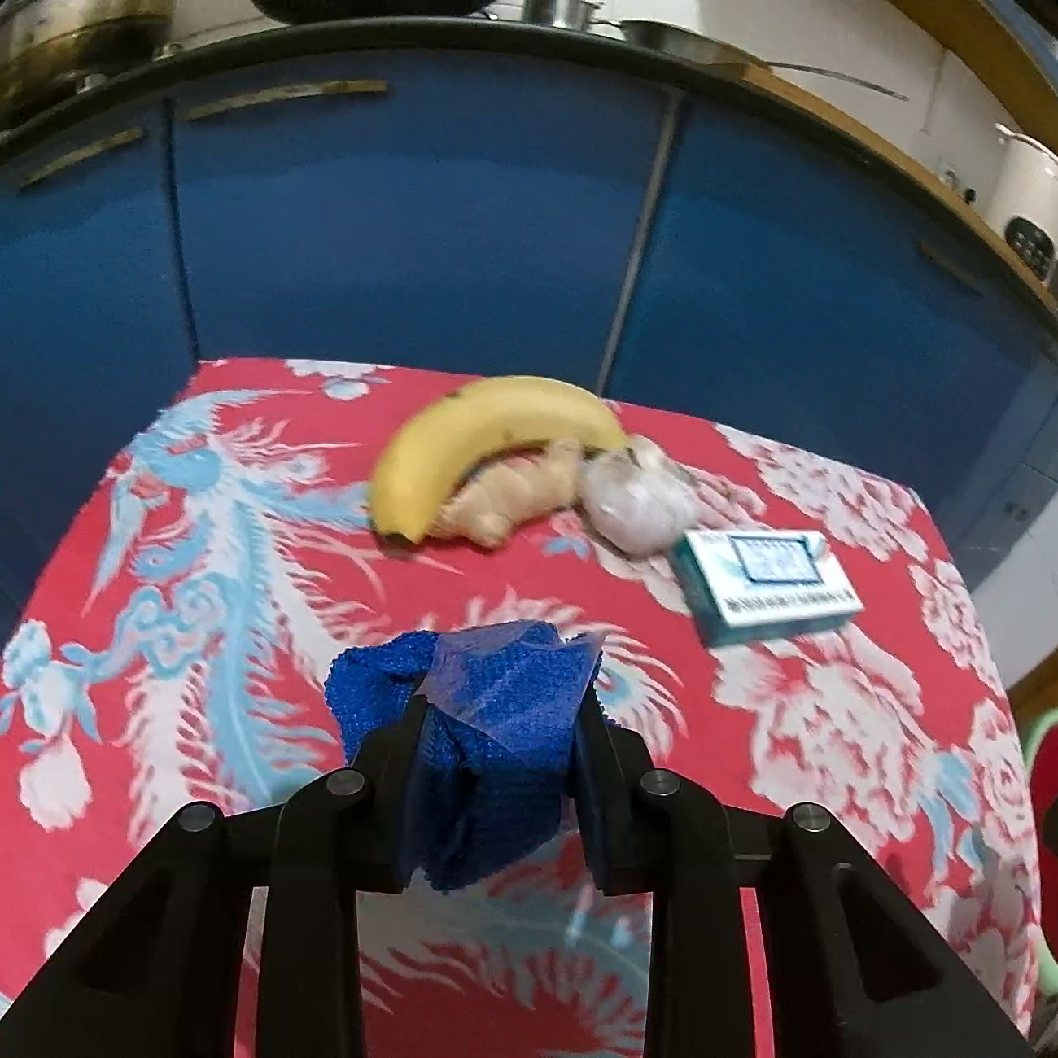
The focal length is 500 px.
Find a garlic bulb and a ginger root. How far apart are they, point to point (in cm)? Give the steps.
Garlic bulb: at (638, 501), depth ≈ 20.6 cm
Ginger root: at (512, 497), depth ≈ 21.3 cm
Gap in the image plane ≈ 5.3 cm
Depth gap = 21.3 - 20.6 = 0.7 cm
Straight-line distance = √(gap in the image plane² + depth gap²) = √(5.3² + 0.7²) = 5.3 cm
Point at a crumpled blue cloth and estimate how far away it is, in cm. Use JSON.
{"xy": [487, 717], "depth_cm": 9.5}
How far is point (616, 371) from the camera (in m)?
0.44
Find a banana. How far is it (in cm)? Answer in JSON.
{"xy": [479, 440], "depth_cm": 23.2}
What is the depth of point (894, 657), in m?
0.21
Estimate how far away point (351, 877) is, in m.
0.06
